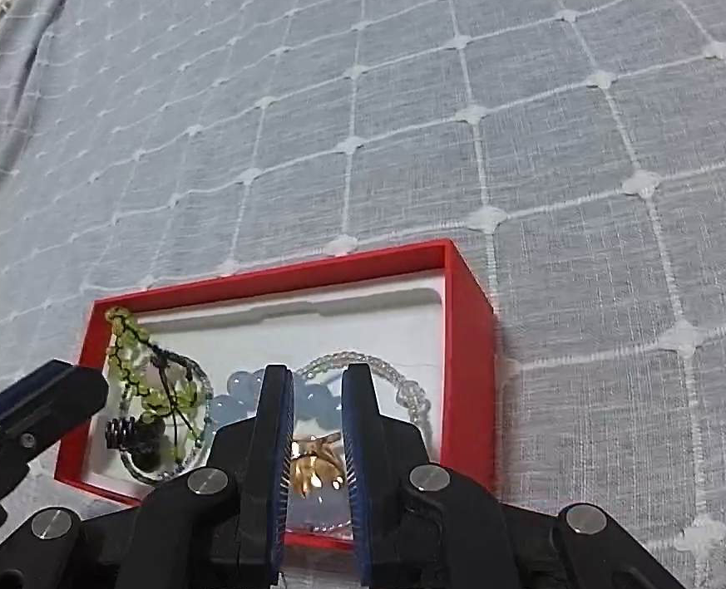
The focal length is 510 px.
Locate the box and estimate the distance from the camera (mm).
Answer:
(471, 355), 158 mm

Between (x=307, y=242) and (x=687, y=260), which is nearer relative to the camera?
(x=687, y=260)

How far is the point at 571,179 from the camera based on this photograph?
0.693ft

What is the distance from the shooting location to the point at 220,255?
0.294m

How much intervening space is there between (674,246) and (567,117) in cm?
8.8

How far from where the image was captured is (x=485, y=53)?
27.7 cm

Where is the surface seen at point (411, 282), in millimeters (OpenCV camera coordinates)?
(16, -4, 169)

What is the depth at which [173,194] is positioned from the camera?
0.352 metres

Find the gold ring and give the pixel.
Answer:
(313, 467)

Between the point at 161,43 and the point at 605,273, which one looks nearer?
the point at 605,273

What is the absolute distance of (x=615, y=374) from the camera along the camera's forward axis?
0.166m

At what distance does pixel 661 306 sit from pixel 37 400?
23.4 centimetres

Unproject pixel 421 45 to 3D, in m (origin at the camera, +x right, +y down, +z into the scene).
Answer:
(0.041, -0.163, 0.308)

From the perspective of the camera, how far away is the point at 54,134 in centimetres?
61.1

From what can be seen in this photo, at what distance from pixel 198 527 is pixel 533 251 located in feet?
0.572

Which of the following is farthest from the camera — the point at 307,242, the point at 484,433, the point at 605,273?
the point at 307,242

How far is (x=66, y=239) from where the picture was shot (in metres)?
0.416

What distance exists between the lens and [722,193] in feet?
0.558

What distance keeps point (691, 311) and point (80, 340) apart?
0.364m
